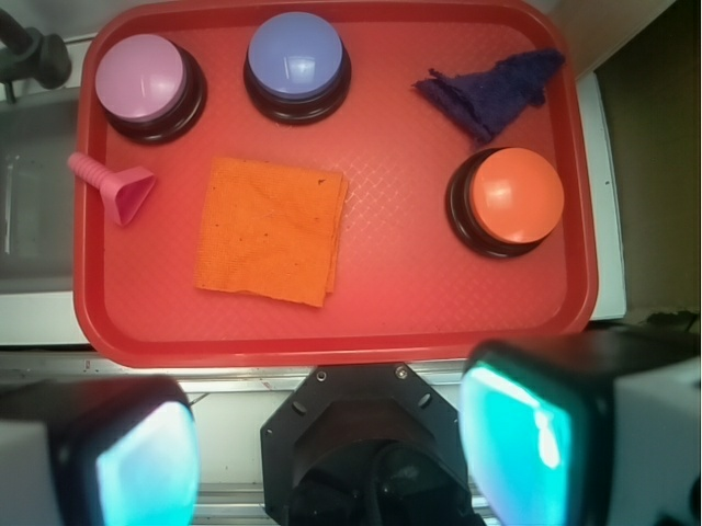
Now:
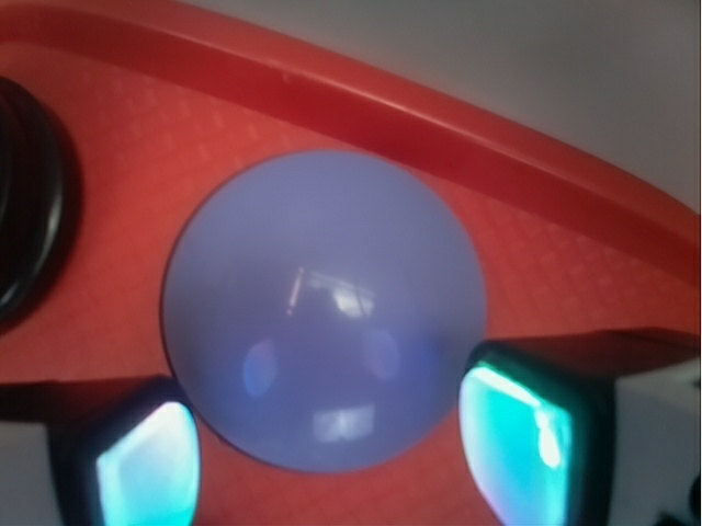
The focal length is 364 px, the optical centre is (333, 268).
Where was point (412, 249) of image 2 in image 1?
[312, 29]
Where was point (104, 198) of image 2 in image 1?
[211, 71]
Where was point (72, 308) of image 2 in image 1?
[215, 108]
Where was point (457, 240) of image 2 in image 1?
[325, 23]
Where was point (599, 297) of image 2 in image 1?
[403, 40]
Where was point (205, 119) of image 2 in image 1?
[235, 34]
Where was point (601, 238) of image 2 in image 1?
[395, 19]
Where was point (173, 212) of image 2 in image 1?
[237, 66]
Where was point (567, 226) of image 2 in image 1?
[380, 20]
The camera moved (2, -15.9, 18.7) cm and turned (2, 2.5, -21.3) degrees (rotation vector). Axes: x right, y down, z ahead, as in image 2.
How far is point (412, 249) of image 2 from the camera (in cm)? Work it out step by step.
In image 1: (312, 29)
Lens distortion: too large to triangulate
Depth by eye ≈ 7.9 cm
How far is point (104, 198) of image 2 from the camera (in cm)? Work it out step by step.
In image 1: (211, 71)
Lens distortion: too large to triangulate
Depth by eye ≈ 10.6 cm
